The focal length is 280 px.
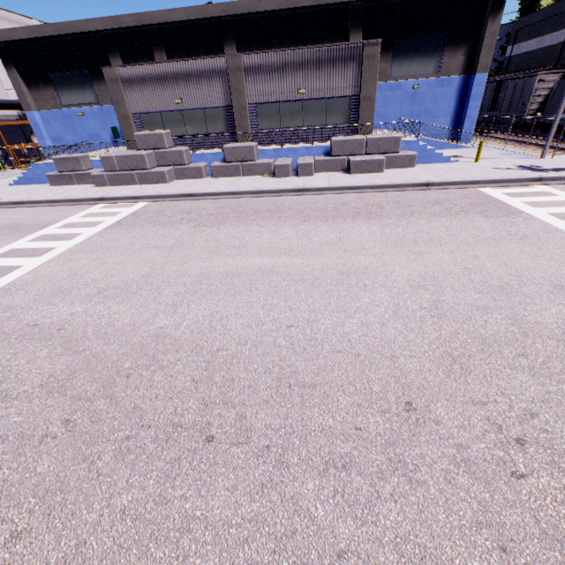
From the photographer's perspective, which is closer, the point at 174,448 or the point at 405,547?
the point at 405,547

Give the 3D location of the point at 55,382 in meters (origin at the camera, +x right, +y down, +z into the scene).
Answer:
(-3.82, 1.68, 4.75)

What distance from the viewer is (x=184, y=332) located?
564 cm

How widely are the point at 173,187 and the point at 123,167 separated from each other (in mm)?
3841

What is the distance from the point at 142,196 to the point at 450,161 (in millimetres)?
18225

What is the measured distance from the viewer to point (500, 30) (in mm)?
40562

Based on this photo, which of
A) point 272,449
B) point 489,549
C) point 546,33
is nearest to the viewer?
point 489,549

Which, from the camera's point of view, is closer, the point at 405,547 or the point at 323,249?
the point at 405,547

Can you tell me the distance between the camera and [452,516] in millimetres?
2883

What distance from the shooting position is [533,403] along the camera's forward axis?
153 inches

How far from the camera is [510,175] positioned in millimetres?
13773

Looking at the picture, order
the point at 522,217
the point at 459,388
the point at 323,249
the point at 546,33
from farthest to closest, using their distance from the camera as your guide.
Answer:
1. the point at 546,33
2. the point at 522,217
3. the point at 323,249
4. the point at 459,388

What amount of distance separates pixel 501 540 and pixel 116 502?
3.99m

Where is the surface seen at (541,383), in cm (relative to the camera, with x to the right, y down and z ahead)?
(379, 148, 413)

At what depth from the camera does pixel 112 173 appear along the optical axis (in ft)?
57.6

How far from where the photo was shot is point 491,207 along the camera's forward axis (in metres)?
10.7

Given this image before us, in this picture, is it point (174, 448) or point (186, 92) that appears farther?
point (186, 92)

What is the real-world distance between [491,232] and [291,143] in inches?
562

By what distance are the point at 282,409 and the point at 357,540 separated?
5.37 ft

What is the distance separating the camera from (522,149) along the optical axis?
67.4 feet

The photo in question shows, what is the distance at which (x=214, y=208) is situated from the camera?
42.9 feet

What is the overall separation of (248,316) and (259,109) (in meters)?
17.3

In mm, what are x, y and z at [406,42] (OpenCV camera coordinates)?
(9797, -18931, 22312)
